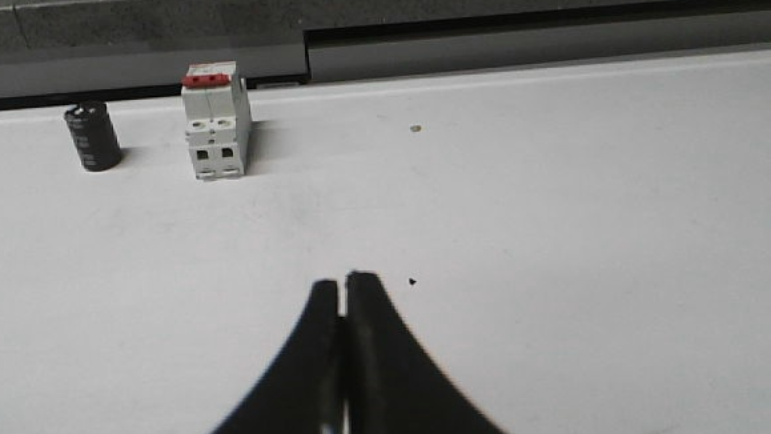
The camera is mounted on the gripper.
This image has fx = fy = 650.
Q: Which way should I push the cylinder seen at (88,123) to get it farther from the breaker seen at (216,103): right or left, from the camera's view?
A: left
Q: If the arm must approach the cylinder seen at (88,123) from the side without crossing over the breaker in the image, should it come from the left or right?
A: left
